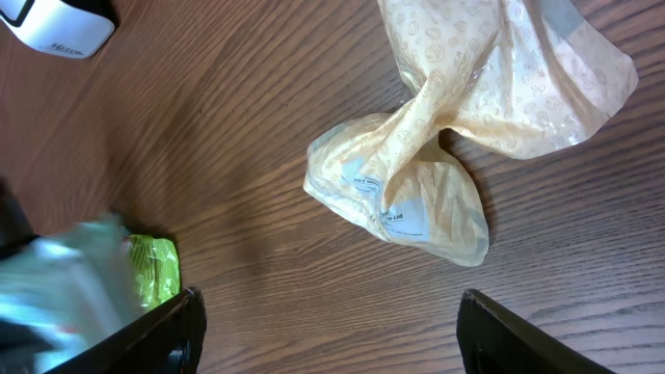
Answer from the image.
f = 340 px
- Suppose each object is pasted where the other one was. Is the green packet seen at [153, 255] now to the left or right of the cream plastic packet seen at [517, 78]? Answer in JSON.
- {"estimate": "right"}
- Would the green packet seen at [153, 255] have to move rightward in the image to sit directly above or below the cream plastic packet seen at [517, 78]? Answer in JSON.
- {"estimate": "yes"}
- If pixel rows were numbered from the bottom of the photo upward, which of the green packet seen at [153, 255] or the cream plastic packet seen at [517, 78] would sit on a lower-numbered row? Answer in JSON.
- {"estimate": "the green packet"}
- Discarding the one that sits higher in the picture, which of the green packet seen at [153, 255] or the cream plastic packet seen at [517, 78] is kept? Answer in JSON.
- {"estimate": "the green packet"}
